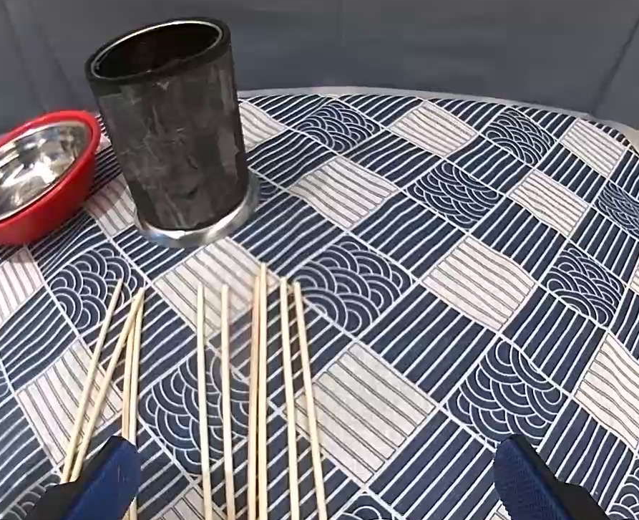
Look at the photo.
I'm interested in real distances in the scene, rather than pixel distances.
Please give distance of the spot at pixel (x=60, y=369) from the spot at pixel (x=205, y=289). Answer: 5.2 inches
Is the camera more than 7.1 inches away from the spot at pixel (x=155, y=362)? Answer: Yep
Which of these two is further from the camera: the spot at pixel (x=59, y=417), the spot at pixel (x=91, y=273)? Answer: The spot at pixel (x=91, y=273)
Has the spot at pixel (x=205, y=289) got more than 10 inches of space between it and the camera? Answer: Yep
